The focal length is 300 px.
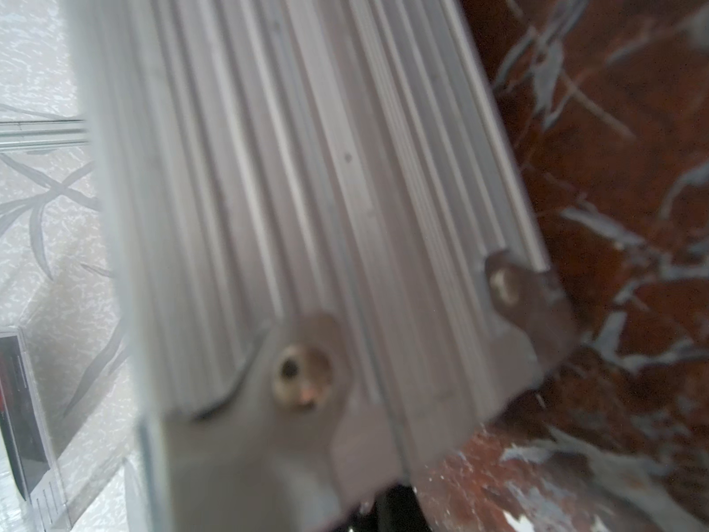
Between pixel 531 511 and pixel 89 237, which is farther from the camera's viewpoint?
pixel 89 237

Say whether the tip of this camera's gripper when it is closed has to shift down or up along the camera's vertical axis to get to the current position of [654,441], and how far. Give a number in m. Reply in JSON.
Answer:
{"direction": "up", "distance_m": 0.018}

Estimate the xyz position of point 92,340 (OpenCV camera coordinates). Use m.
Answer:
(-0.491, 0.130, 0.552)

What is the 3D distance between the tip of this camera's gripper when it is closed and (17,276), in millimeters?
725

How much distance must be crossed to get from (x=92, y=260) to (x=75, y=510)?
41.0cm

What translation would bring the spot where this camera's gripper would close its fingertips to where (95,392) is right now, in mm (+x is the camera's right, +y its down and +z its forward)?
(-479, 167, 449)

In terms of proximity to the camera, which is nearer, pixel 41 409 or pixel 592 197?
pixel 592 197

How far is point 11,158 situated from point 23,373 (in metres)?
0.354

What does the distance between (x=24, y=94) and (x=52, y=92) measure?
0.036 m

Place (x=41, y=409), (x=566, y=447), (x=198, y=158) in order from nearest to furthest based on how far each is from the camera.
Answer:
(x=198, y=158) → (x=566, y=447) → (x=41, y=409)

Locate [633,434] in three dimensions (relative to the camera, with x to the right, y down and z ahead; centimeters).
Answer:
(5.8, 3.3, 6.3)

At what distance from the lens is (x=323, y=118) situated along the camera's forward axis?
0.169ft

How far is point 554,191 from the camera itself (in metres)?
0.064

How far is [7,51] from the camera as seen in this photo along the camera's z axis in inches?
15.92

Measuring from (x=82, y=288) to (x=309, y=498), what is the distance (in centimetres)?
72.1

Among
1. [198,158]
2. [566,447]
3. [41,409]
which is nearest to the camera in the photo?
[198,158]

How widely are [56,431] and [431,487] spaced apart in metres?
0.694

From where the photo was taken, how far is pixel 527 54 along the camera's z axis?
0.062m

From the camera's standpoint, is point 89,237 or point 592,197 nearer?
point 592,197

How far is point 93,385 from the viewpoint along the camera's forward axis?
1.785 ft

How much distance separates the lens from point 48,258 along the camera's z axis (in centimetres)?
53.7

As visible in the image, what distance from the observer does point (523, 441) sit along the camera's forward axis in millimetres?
87

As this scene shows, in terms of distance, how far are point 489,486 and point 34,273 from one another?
2.465 ft

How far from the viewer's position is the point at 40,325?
0.521 meters

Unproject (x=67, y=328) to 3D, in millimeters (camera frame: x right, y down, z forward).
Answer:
(-525, 106, 537)

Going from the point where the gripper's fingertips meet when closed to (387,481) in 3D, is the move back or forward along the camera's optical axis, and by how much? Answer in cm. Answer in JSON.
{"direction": "back", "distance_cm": 5.1}

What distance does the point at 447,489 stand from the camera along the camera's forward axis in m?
0.124
